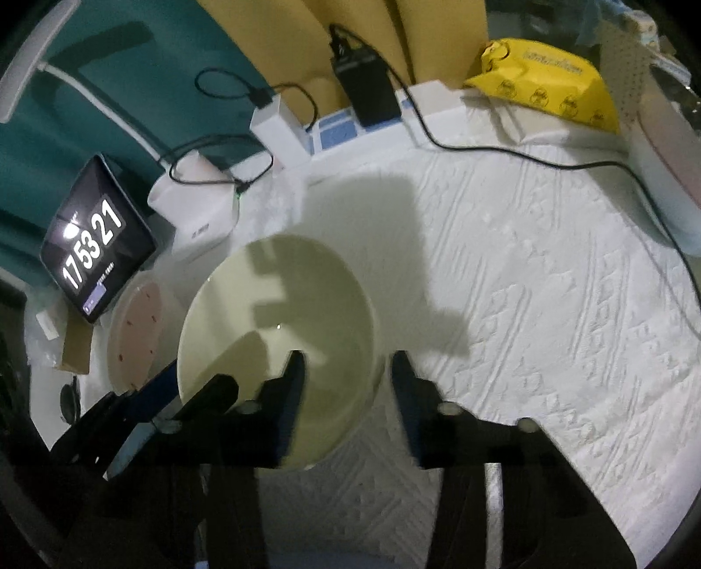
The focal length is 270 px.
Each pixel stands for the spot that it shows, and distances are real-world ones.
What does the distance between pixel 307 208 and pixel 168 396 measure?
0.606 ft

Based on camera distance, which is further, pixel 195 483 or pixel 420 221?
pixel 420 221

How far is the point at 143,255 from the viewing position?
285 millimetres

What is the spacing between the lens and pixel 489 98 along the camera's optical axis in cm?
18.8

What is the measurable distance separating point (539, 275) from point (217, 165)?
34.7 cm

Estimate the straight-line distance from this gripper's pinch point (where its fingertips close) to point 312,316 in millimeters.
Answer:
44

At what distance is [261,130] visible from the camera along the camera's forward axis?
0.179 m

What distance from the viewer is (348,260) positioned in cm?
19.2

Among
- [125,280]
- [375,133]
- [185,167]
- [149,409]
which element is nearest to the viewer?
[149,409]

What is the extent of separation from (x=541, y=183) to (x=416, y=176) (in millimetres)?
101

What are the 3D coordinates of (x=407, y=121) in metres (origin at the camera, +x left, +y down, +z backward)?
(-0.051, -0.139, -0.194)

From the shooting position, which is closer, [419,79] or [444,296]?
[444,296]

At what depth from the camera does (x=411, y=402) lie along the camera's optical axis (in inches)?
3.25

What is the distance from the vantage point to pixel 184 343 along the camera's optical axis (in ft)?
0.445

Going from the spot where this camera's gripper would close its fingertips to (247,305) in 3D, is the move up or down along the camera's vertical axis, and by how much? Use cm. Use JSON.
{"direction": "up", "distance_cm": 2.4}

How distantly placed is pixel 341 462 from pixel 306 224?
0.181 m

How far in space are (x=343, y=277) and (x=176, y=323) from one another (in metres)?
0.204

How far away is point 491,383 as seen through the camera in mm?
127

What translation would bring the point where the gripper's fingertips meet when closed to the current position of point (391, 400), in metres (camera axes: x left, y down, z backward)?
(-0.024, 0.030, -0.016)

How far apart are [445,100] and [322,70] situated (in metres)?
0.117

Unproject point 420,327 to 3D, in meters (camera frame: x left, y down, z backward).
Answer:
(-0.043, 0.025, -0.155)

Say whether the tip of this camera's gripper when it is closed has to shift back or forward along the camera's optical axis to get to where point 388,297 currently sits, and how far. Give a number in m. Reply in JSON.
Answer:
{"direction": "forward", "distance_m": 0.041}

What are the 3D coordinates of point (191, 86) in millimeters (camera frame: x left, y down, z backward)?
(177, -227, -204)

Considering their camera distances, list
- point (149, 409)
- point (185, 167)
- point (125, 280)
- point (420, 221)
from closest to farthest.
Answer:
point (149, 409), point (420, 221), point (185, 167), point (125, 280)

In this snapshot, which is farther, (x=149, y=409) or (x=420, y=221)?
(x=420, y=221)

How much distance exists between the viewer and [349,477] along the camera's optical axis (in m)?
0.133

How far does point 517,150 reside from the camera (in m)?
0.169
